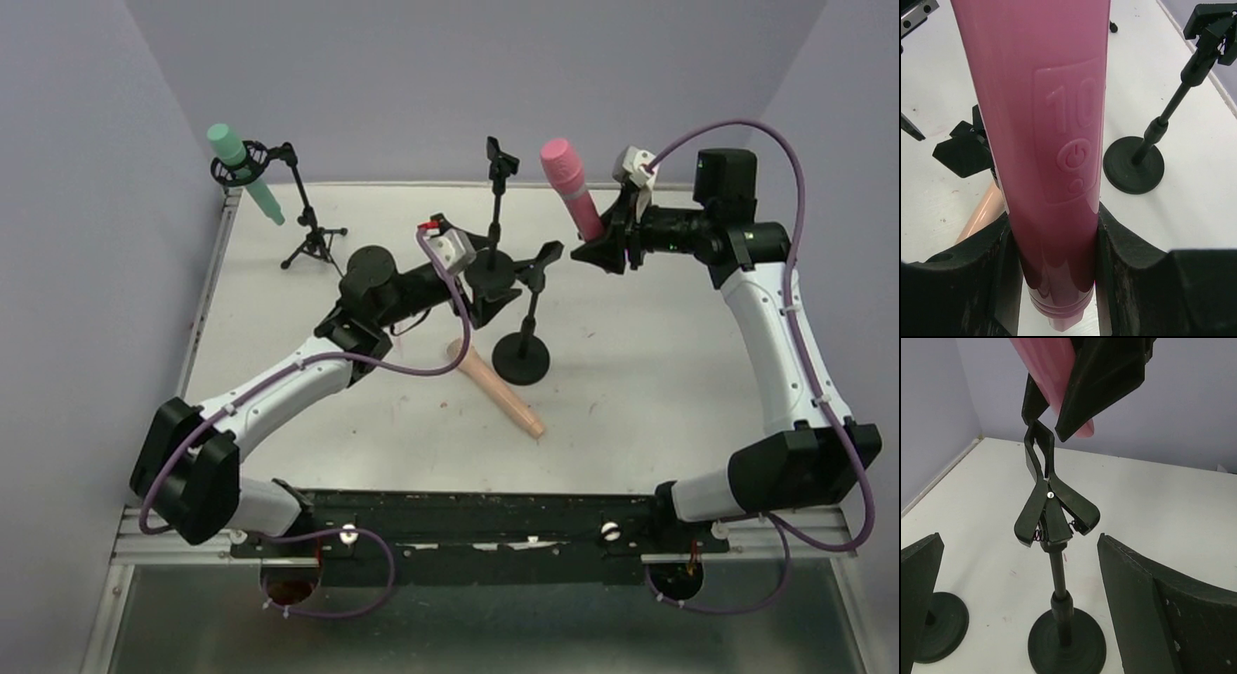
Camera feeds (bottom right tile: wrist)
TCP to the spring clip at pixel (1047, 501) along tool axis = 2.9 centimeters
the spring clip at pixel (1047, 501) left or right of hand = right
